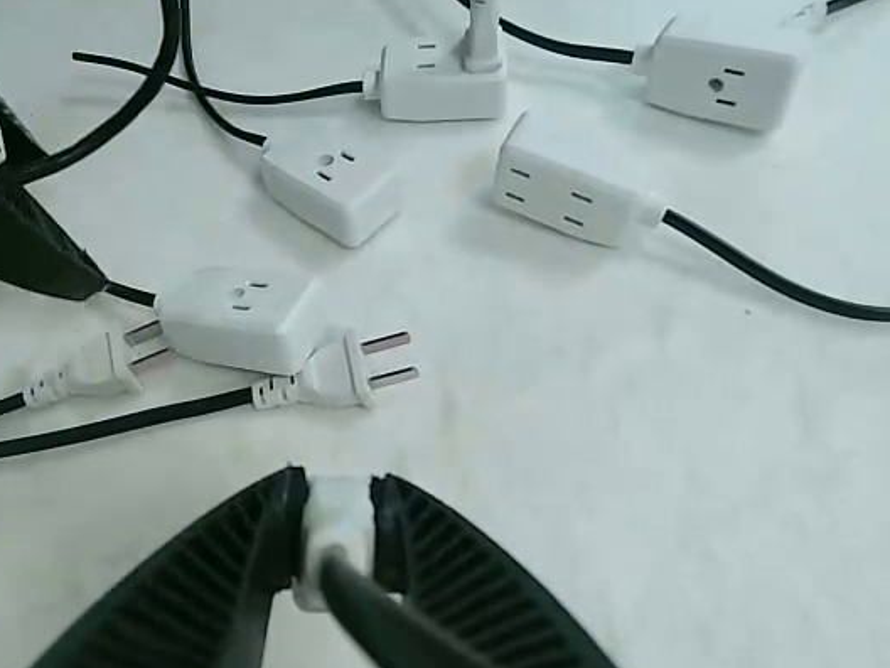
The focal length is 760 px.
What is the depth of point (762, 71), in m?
0.240
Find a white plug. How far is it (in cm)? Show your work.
Location: (427, 81)
Opposite edges: (383, 51), (503, 51)
Size in pixels = 503 - 383 = 120 px
True size ~ 4.2 cm
Depth = focal length * true size / size in pixels = 760 * 4.2 / 120 = 26.6 cm
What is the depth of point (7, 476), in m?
0.239
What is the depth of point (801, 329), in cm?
22.4
